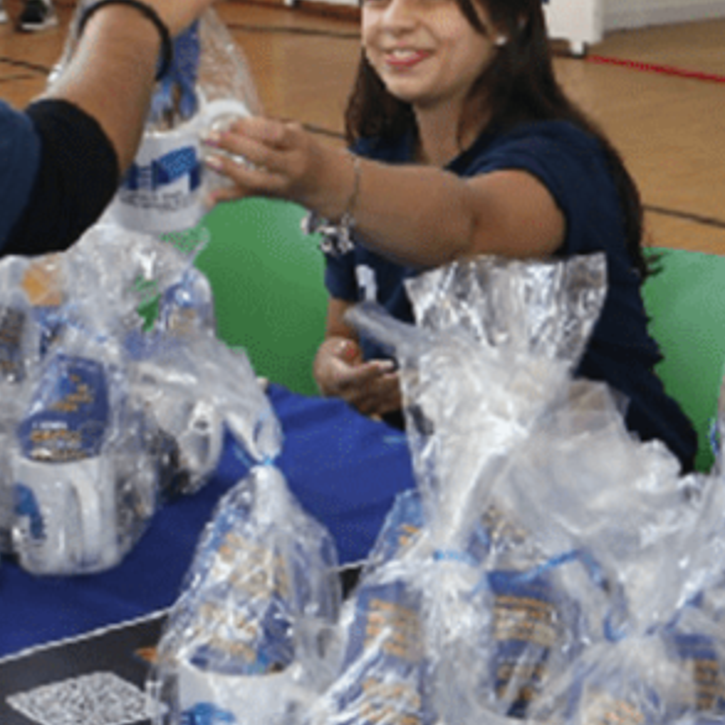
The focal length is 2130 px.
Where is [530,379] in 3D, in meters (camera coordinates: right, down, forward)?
(0.13, 0.01, 1.64)

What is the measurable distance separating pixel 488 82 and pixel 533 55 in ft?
0.21

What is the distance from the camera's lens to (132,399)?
6.86 feet

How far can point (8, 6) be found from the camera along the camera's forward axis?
32.7ft

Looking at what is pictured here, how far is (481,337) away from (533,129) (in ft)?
2.63

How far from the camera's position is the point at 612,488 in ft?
5.09

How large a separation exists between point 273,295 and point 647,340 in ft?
2.39

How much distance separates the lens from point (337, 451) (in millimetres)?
2354

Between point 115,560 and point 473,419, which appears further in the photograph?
point 115,560

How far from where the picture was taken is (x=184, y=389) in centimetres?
214

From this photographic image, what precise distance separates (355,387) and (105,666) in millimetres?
834

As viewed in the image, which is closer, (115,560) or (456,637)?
(456,637)

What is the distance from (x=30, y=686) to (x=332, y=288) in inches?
47.5

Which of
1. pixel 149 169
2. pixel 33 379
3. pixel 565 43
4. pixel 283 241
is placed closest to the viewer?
pixel 149 169

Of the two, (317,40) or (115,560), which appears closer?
(115,560)

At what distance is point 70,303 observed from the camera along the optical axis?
2.11 metres

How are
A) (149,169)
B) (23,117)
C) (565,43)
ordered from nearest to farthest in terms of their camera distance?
(23,117)
(149,169)
(565,43)

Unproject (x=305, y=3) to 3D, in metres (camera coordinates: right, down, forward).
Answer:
(-0.25, -1.61, 9.51)

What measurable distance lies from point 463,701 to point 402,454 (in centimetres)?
95

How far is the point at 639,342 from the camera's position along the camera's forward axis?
251cm

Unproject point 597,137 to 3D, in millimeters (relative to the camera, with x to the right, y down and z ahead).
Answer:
(282, -270, 2567)

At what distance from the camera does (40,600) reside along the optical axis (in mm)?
1943

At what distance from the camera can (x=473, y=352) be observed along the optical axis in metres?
1.67
